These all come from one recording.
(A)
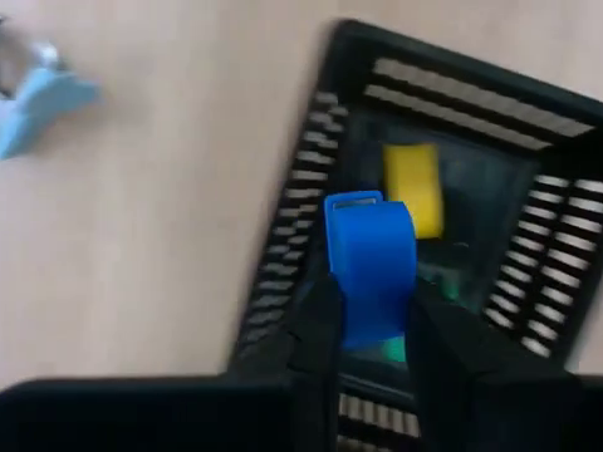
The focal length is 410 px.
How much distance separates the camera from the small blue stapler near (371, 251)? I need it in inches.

3.5

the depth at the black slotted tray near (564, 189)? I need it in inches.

6.0

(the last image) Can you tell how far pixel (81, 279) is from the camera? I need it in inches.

7.8

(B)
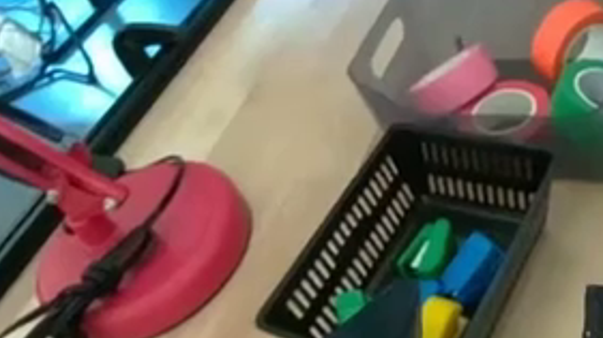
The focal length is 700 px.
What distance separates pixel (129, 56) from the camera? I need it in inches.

29.5

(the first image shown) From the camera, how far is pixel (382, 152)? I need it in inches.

6.9

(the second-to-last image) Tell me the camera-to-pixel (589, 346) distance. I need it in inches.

7.3

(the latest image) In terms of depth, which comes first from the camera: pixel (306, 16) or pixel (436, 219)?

pixel (436, 219)

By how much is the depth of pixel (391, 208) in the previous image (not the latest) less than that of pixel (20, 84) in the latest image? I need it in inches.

112.6

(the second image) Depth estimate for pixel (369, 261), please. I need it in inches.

16.1

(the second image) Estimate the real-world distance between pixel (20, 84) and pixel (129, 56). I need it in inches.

94.0

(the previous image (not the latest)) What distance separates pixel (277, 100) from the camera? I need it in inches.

7.1

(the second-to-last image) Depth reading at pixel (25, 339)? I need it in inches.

8.1

